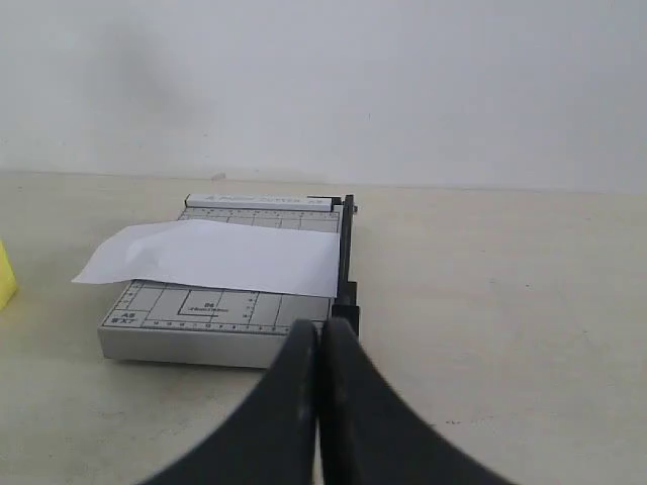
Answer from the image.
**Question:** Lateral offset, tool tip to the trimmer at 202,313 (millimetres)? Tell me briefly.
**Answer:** It comes to 89 mm to the left.

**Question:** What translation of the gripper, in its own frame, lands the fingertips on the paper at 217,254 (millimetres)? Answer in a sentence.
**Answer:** Go 92 mm to the left, 117 mm down and 321 mm forward.

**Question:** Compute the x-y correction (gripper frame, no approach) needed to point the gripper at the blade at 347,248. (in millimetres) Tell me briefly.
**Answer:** You'd move 28 mm to the right and 113 mm down.

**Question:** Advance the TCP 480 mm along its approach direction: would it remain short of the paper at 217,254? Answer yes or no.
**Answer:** no

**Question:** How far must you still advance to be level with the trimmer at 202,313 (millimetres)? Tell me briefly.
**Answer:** About 237 mm, forward only.

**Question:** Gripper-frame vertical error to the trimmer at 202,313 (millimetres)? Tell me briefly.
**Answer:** Move 130 mm down.

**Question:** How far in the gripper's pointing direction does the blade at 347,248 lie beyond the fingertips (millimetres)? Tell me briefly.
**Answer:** 323 mm forward.

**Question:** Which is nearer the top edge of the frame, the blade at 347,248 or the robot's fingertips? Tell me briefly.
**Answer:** The blade at 347,248 is nearer the top of the frame than the robot's fingertips.

